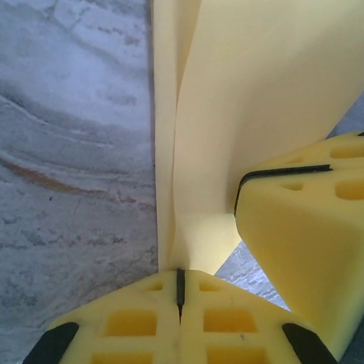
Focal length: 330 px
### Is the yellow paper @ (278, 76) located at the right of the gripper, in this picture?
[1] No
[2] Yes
2

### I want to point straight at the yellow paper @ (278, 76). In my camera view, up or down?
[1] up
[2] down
1

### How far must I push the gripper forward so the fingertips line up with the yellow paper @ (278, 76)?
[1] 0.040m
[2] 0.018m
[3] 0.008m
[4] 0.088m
2

